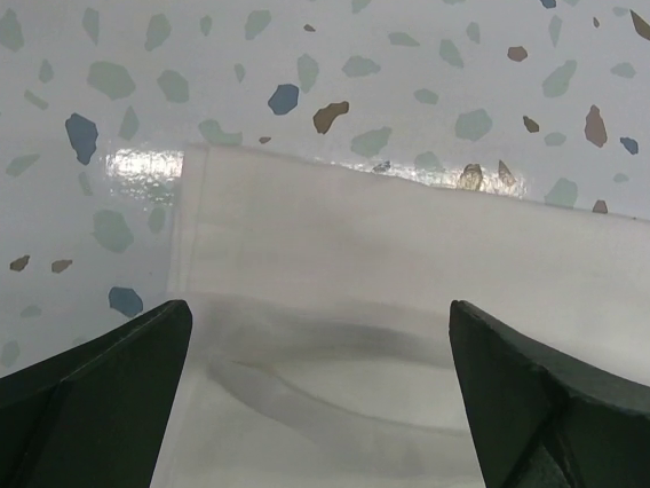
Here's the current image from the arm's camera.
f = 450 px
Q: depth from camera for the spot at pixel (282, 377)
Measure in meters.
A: 0.206 meters
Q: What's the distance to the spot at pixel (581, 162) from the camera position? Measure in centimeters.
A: 21.8 centimeters
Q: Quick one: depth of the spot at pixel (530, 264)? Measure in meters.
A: 0.216 meters
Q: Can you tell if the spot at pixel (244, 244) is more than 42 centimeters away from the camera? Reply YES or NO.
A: NO
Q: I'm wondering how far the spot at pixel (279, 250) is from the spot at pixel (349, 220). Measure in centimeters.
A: 3.5 centimeters
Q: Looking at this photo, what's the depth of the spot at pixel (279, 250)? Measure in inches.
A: 8.0 inches
